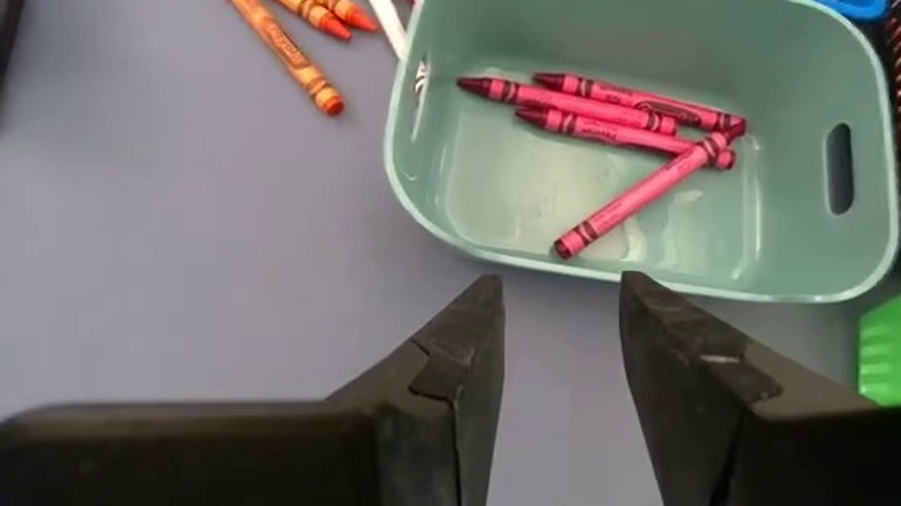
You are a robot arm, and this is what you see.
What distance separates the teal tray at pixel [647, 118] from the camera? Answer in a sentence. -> The camera depth at the teal tray at pixel [647, 118] is 21.8 centimetres.
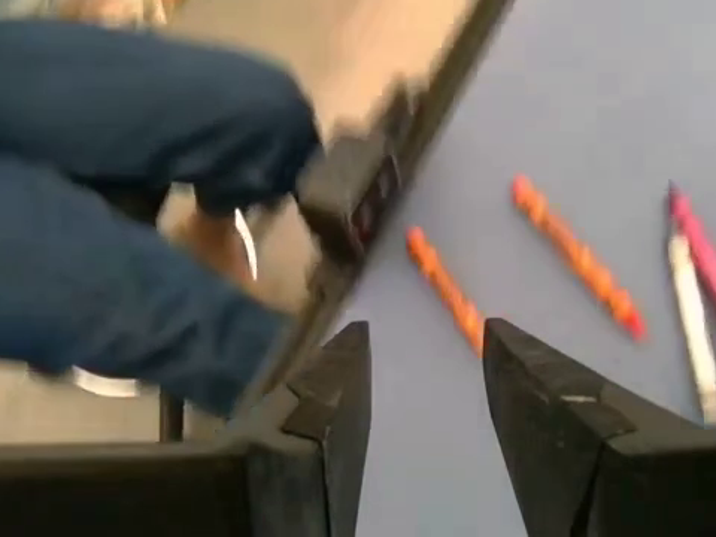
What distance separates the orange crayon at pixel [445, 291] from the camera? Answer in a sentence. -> The camera depth at the orange crayon at pixel [445, 291] is 23.1 centimetres.
